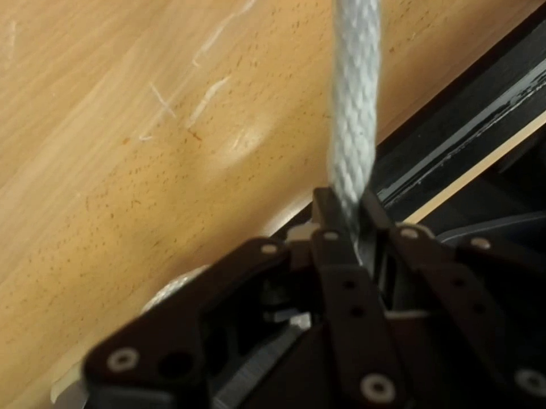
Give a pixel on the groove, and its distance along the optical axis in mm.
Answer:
(491,111), 267 mm

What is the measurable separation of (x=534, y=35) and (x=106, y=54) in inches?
9.74

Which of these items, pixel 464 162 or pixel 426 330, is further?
pixel 464 162

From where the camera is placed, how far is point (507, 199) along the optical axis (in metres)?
1.314

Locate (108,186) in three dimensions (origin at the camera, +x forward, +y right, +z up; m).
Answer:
(0.292, -0.113, 0.012)

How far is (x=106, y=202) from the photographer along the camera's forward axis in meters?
0.300

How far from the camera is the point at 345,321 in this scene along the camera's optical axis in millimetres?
82

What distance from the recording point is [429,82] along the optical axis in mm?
309

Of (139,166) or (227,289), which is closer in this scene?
(227,289)

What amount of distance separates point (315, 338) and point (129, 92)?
21.8 cm

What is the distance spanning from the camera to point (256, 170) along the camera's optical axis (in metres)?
0.317

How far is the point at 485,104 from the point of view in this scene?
26.2cm

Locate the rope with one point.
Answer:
(358, 84)

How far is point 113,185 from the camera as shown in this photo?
0.961 ft

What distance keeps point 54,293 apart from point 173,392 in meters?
0.308

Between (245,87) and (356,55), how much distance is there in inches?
5.69

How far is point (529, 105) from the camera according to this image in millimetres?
272

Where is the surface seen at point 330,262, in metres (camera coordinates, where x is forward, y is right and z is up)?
(0.108, 0.015, -0.015)

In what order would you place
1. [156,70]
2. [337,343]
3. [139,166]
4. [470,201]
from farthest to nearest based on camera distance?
[470,201], [139,166], [156,70], [337,343]
